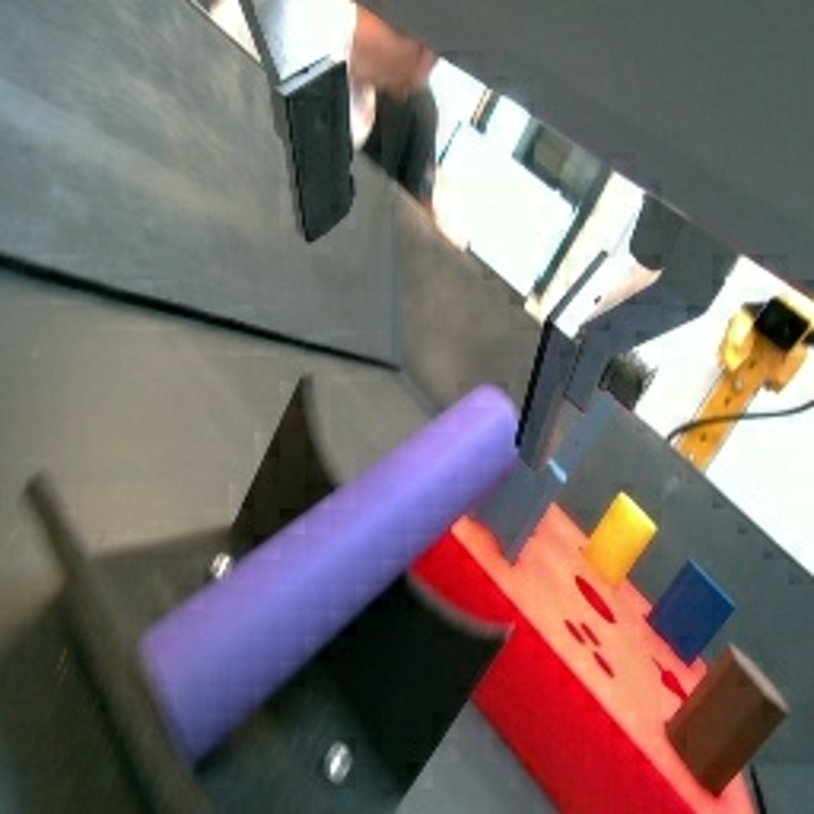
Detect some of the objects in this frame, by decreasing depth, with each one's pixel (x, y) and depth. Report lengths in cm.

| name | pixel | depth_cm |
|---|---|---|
| yellow cylinder | [624, 532] | 39.7 |
| blue block | [691, 612] | 38.5 |
| red box with holes | [583, 691] | 25.3 |
| brown cylinder | [736, 707] | 25.1 |
| purple cylinder | [233, 643] | 14.2 |

